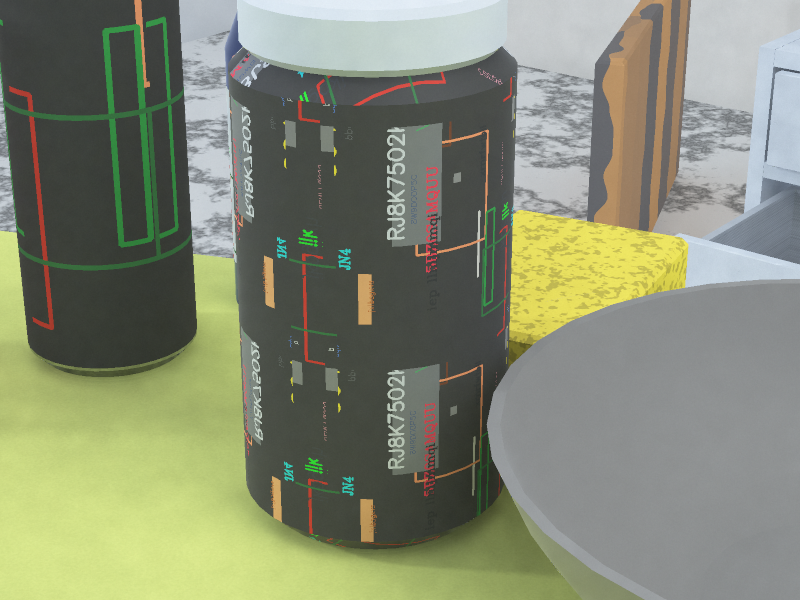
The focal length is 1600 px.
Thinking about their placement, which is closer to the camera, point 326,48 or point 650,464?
point 326,48

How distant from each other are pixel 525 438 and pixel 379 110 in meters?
0.085

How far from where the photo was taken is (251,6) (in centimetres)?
35.8

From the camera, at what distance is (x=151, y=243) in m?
0.476

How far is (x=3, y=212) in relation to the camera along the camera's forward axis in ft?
8.917

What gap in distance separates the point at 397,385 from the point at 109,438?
11.5cm

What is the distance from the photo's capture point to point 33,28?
44.5 cm

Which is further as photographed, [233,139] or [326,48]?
[233,139]

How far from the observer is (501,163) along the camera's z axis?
37.3cm

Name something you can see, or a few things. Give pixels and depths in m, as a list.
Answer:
- jar (372, 260): 0.364 m

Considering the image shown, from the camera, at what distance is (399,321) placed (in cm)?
37.1

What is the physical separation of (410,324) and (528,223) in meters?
0.144

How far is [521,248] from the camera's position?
0.488 metres

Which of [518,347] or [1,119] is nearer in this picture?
[518,347]

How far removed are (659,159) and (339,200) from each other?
230.0 cm

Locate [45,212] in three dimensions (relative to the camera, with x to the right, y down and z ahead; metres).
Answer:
(-0.104, -0.026, 0.468)

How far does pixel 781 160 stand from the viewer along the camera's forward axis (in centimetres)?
152.4

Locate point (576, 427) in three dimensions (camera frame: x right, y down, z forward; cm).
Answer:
(4.4, 3.2, 39.7)
